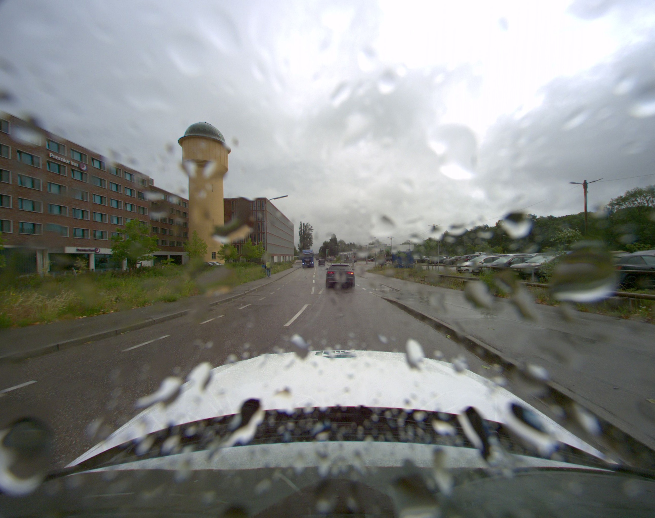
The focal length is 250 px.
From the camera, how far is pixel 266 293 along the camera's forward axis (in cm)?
1211

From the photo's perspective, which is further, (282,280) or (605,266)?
(282,280)

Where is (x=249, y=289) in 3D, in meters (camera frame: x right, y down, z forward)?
(-4.63, 1.77, 13.77)

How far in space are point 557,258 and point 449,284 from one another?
4.31m

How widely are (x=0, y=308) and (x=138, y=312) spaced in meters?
2.53

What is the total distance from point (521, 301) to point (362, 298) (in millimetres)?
5180

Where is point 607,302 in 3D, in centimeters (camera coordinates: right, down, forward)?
(676, 109, 602)

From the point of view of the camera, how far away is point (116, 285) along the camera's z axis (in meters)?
11.8

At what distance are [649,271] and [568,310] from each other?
3.76m

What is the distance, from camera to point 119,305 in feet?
25.9

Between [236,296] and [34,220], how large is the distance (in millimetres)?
41809

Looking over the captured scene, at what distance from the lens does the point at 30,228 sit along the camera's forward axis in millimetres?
32591

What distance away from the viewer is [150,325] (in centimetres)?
629

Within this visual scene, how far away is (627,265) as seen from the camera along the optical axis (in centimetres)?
925

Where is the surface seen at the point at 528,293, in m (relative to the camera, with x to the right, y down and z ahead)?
(6.55, 1.17, 8.16)

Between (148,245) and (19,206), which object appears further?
(19,206)

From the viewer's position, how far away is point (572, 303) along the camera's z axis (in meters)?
6.58

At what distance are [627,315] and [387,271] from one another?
20.5 m

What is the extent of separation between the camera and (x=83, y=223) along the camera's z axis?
1550 inches

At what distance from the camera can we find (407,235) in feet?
97.9

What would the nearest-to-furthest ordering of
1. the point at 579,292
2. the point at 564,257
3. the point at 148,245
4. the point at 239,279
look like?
1. the point at 579,292
2. the point at 564,257
3. the point at 239,279
4. the point at 148,245

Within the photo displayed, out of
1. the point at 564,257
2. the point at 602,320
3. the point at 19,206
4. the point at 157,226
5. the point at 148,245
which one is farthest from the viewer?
the point at 157,226
